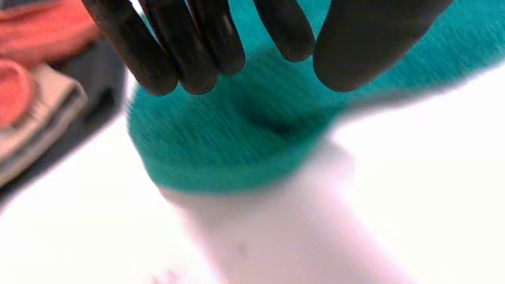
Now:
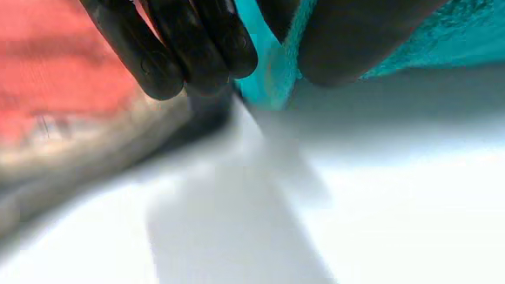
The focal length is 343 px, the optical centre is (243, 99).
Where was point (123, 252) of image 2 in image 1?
[46, 213]
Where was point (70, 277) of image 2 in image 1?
[7, 245]
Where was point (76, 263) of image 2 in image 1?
[9, 235]
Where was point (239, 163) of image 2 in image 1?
[127, 119]
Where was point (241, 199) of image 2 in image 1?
[131, 146]
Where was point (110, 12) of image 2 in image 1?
on the gripper
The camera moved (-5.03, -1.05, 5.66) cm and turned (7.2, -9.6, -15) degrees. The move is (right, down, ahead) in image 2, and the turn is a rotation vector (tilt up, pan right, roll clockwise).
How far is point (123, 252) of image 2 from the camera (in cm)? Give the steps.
Same point in image 1: (46, 213)
Lens distortion: small
Without the rotation = (46, 213) rotated by (-7.2, 9.6, 15) degrees = (83, 204)
Shift in y = 204 − 252 = -48 px
Pixels from centre = 204 − 99 = 105 px
Depth = (focal length × move down − pixels from centre × move ahead) / shift = (343 × (-1.05) − 105 × 5.66) / (-48) = (-360.15 − 594.3) / (-48) = -954.45 / (-48) = 19.9 cm
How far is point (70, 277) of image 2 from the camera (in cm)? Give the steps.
Same point in image 1: (7, 245)
Lens distortion: small
Without the rotation = (7, 245) rotated by (-7.2, 9.6, 15) degrees = (42, 223)
Shift in y = 223 − 277 = -54 px
Pixels from centre = 223 − 99 = 124 px
Depth = (focal length × move down − pixels from centre × move ahead) / shift = (343 × (-1.05) − 124 × 5.66) / (-54) = (-360.15 − 701.84) / (-54) = -1061.99 / (-54) = 19.7 cm
